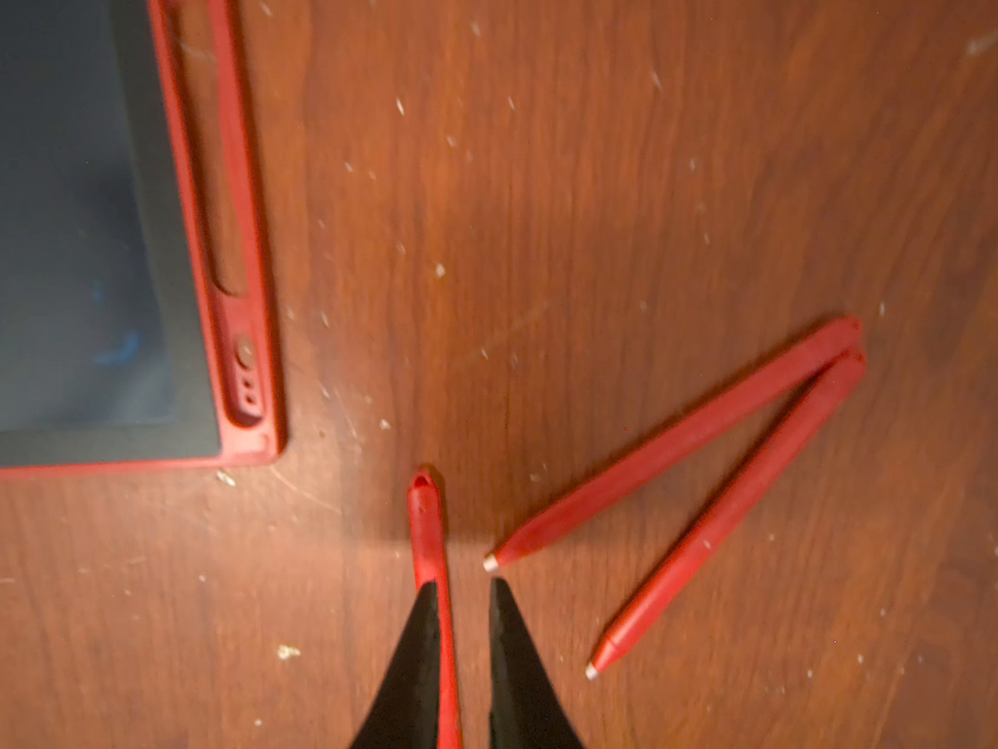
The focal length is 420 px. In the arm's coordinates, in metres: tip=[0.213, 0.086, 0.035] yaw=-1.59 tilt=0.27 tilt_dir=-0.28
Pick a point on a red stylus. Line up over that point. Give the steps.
Red stylus: at (428, 531)
Going straight down, the gripper lands at: (467, 539)
Gap right in the image ~ -0.011 m
Gap up in the image ~ 0.005 m
Image right, in the arm's axes = (cos(yaw), sin(yaw)) = (cos(-1.59), sin(-1.59)) = (-0.019, -1.000)
Image up, in the arm's axes = (-sin(yaw), cos(yaw)) = (1.000, -0.019)
Move = gap right * image right + gap up * image up = -0.011 * (-0.019, -1.000) + 0.005 * (1.000, -0.019) = (0.005, 0.011) m
Goal = tip + move = (0.213, 0.086) + (0.005, 0.011) = (0.218, 0.097) m
Length of the move = sqrt(0.005**2 + 0.011**2) = 0.012 m
Lined up already (within 0.02 m)? 0.012 < 0.02, so yes
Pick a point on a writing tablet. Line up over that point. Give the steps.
Writing tablet: at (18, 226)
Going straight down, the gripper lands at: (467, 539)
Gap right in the image ~ -0.105 m
Gap up in the image ~ 0.080 m
Image right, in the arm's axes = (cos(yaw), sin(yaw)) = (cos(-1.59), sin(-1.59)) = (-0.019, -1.000)
Image up, in the arm's axes = (-sin(yaw), cos(yaw)) = (1.000, -0.019)
Move = gap right * image right + gap up * image up = -0.105 * (-0.019, -1.000) + 0.080 * (1.000, -0.019) = (0.082, 0.103) m
Goal = tip + move = (0.213, 0.086) + (0.082, 0.103) = (0.295, 0.189) m
Length of the move = sqrt(0.082**2 + 0.103**2) = 0.132 m
Lined up already (within 0.02 m)? 0.132 >= 0.02, so no
